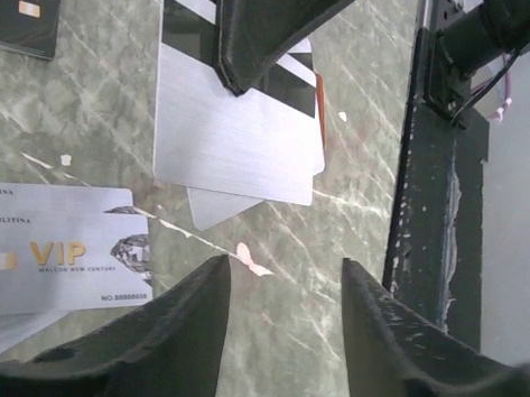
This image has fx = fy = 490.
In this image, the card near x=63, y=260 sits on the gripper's left.
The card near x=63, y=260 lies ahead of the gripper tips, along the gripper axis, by 2.4 in.
